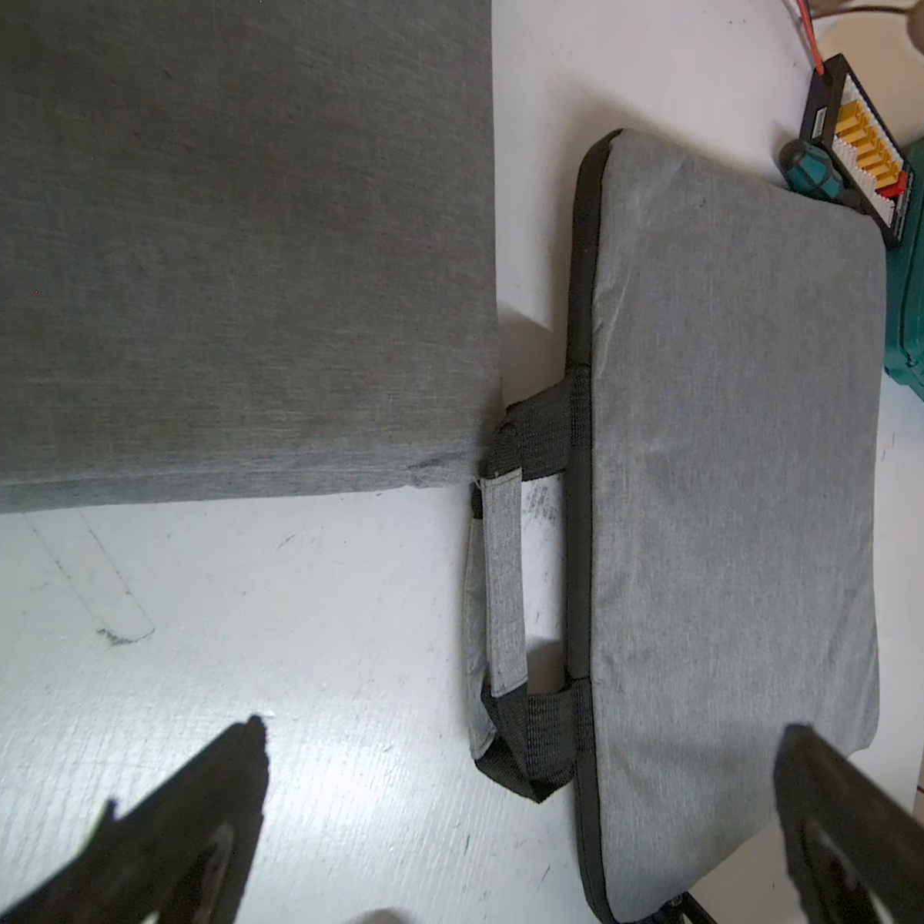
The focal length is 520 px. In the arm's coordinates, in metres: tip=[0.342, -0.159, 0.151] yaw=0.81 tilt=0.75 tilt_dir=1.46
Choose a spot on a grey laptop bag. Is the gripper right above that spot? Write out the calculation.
Grey laptop bag: at (728, 480)
Going straight down, the gripper lands at: (316, 584)
Error right in the image ~ 0.216 m
Error up in the image ~ 0.031 m
Image right, in the arm's axes = (cos(yaw), sin(yaw)) = (cos(0.81), sin(0.81)) = (0.689, 0.724)
Image up, in the arm's axes = (-sin(yaw), cos(yaw)) = (-0.724, 0.689)
Move = error right * image right + error up * image up = 0.216 * (0.689, 0.724) + 0.031 * (-0.724, 0.689) = (0.126, 0.178) m
Target = tip + move = (0.342, -0.159) + (0.126, 0.178) = (0.468, 0.019) m
Length of the move = sqrt(0.126**2 + 0.178**2) = 0.218 m
Lined up (within 0.02 m)? 0.218 >= 0.02, so no
